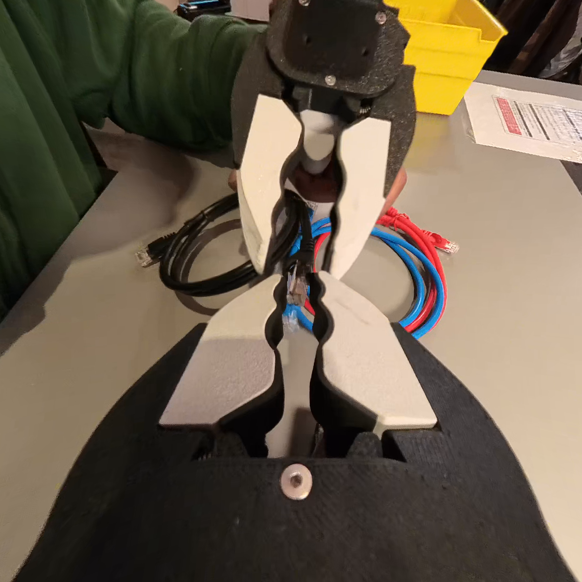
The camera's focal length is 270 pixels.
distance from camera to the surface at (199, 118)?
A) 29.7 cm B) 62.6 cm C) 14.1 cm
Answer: A)
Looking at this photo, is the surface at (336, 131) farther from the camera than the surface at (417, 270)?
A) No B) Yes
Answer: A)
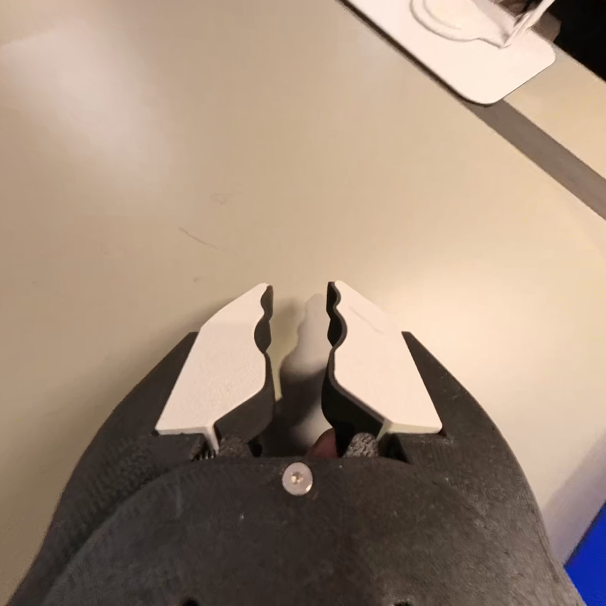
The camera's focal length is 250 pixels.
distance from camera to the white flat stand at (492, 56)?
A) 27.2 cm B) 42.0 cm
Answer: A)
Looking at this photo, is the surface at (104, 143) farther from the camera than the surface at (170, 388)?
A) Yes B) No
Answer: A)
